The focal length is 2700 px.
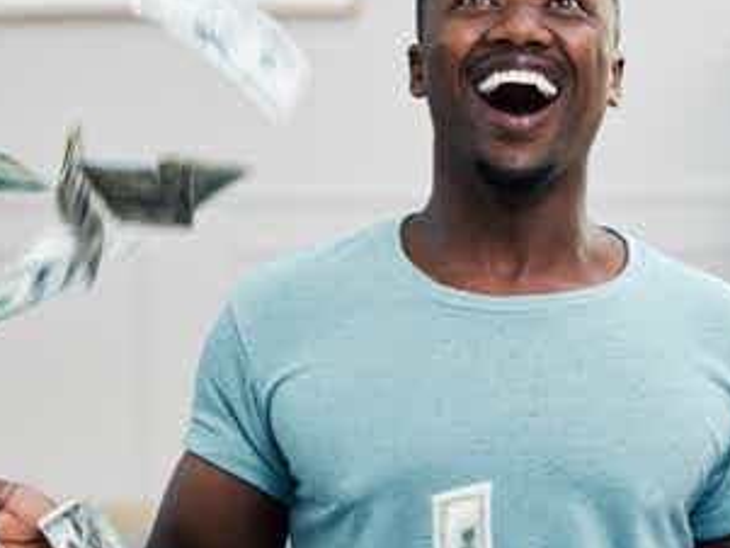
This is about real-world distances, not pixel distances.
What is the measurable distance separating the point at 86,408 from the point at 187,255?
0.38 m

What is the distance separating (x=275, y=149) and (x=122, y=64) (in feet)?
1.19

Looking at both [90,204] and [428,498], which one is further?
[428,498]

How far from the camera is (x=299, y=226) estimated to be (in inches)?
219

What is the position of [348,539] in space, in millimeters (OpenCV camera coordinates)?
(-13, 206, 2106)

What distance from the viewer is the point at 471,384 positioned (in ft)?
6.95

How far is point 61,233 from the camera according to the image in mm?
1645

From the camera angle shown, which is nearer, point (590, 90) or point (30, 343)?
point (590, 90)

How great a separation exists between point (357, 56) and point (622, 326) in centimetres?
344

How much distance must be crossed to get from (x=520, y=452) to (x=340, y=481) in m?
0.14

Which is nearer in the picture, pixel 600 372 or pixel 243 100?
pixel 600 372

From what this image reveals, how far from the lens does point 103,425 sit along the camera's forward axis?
5.59 metres

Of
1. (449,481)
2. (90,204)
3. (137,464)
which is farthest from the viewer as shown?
(137,464)

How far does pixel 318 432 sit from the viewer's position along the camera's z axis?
2109mm

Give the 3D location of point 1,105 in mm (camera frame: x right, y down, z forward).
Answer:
(-751, -349, 5611)

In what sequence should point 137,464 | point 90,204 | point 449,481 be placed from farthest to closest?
point 137,464 > point 449,481 > point 90,204

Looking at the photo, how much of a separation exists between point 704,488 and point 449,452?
215 mm

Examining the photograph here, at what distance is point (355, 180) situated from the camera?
18.2 feet

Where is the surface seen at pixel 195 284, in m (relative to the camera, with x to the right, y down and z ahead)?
(-0.35, 0.02, 5.58)

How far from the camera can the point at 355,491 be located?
209cm

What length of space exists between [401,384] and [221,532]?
193 millimetres

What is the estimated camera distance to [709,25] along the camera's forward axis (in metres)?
5.52

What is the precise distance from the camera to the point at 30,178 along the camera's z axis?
1.61 metres
